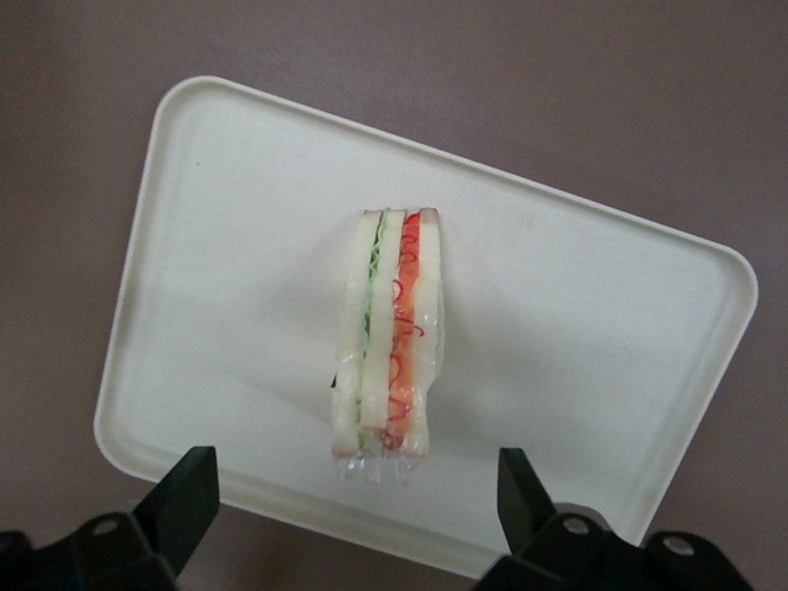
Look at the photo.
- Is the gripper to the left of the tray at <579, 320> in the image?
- Yes.
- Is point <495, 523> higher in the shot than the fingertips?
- No.
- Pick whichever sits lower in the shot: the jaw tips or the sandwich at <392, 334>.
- The jaw tips.
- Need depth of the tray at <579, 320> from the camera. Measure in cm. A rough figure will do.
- 30 cm.
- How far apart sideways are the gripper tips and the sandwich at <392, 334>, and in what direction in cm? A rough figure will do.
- Right by 1 cm.
